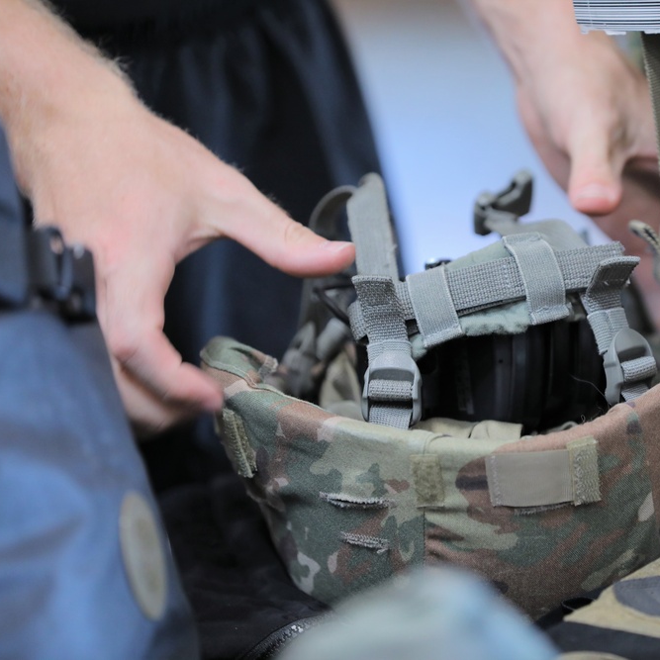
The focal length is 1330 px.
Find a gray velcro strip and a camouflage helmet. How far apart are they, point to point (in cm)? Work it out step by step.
Gray velcro strip: pixel (506, 281), depth ≈ 64.4 cm
Camouflage helmet: pixel (483, 464), depth ≈ 57.9 cm
Offset across the image ≈ 8.3 cm
Depth offset = 64.4 - 57.9 = 6.5 cm
Straight-line distance = √(offset across the image² + depth offset²) = √(8.3² + 6.5²) = 10.5 cm
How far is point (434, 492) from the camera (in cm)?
58.6
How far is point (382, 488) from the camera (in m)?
0.594
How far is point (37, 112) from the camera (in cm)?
64.4
